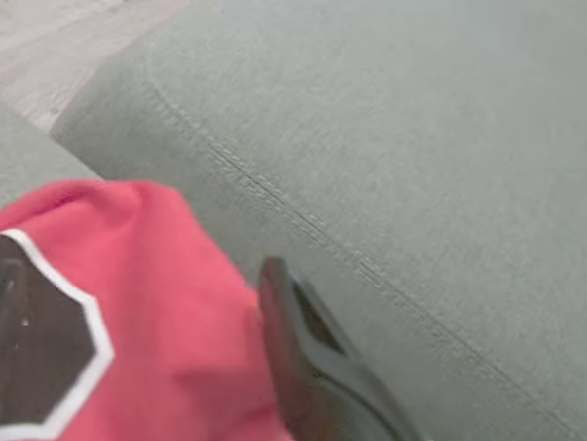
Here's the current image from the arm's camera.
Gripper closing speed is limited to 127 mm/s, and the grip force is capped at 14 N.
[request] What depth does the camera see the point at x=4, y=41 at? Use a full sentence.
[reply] The point at x=4, y=41 lies at roughly 80.4 centimeters from the camera.
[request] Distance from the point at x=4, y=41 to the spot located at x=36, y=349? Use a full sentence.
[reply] Measured point to point, the spot located at x=36, y=349 and the point at x=4, y=41 are 85.2 centimeters apart.
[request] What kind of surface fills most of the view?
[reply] Most of the view is a padded grey-green fabric surface with a stitched seam, like a sofa.
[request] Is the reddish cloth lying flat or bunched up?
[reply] Bunched up
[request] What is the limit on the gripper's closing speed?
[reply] 127 mm/s
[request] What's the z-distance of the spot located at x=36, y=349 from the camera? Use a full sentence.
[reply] The spot located at x=36, y=349 has a depth from the camera of 9.9 centimeters.
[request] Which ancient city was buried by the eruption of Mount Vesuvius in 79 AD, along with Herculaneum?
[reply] Pompeii was buried by the eruption of Mount Vesuvius in 79 AD.
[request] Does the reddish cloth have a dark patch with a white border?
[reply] Yes, it has a dark patch edged in white.
